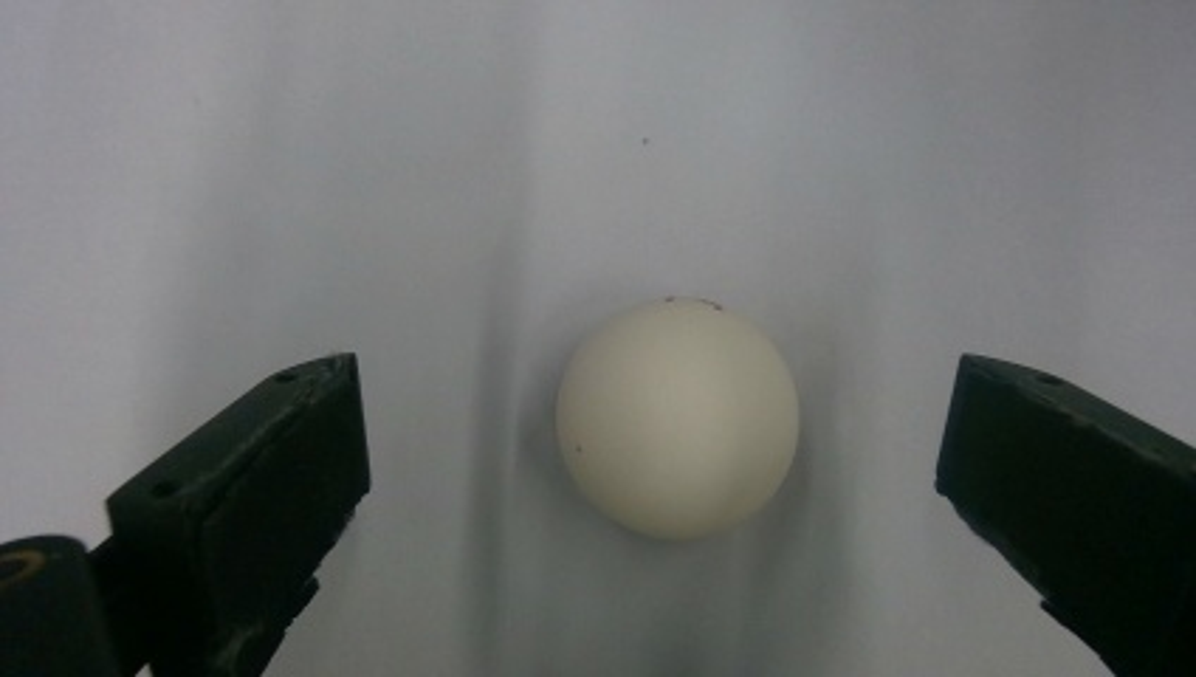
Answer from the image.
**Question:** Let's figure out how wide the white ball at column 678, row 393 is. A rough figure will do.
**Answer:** 4 centimeters

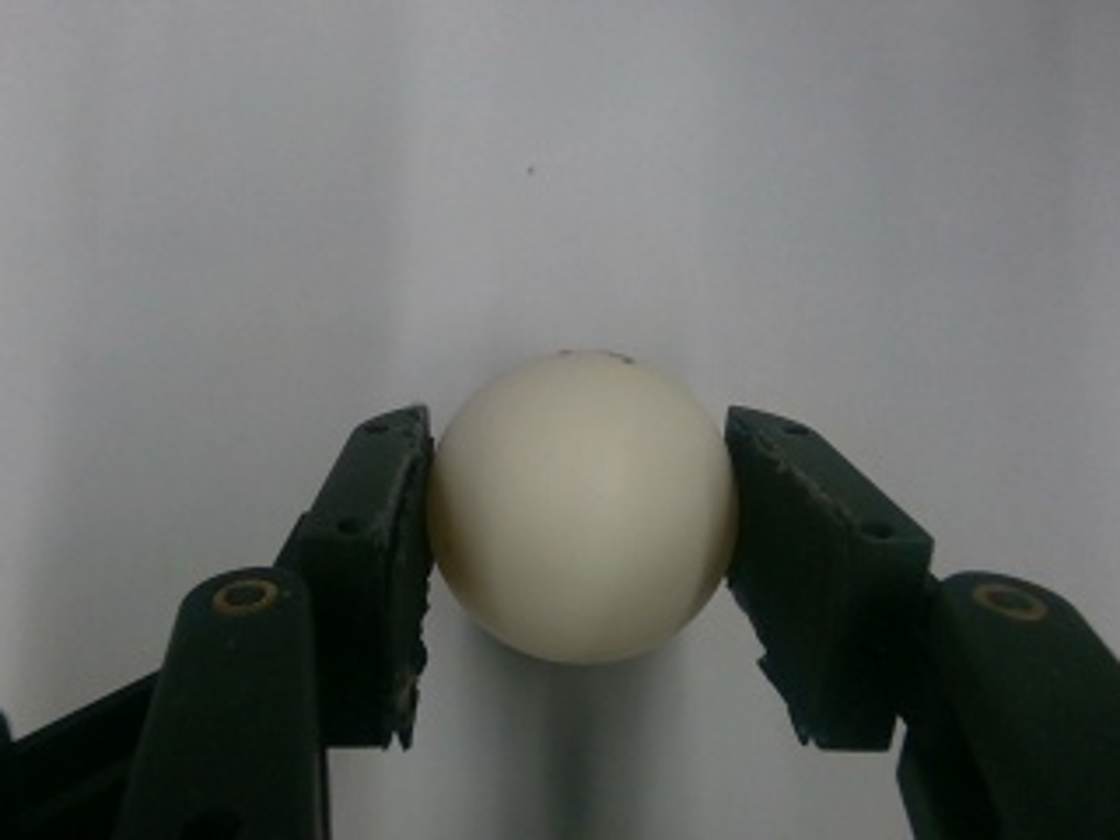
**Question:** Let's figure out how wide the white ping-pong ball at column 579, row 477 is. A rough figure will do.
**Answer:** 3 centimeters

